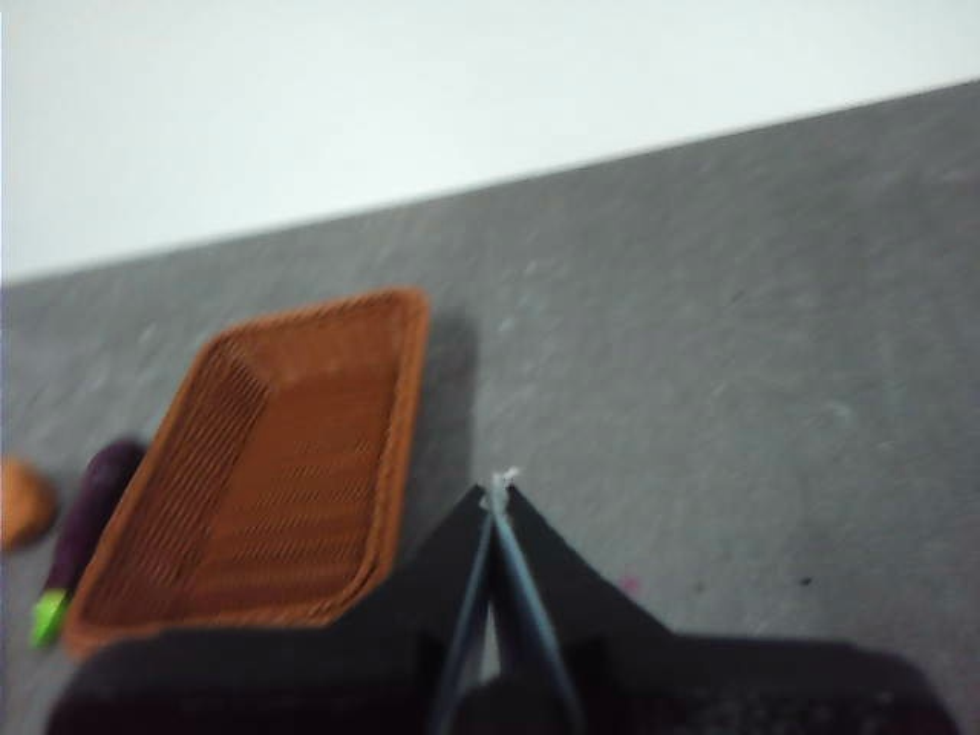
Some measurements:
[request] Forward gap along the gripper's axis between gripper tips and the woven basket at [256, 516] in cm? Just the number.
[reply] 30
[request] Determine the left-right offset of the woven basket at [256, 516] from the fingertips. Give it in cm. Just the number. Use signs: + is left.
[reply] 17
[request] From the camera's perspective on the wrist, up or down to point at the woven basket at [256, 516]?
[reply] down
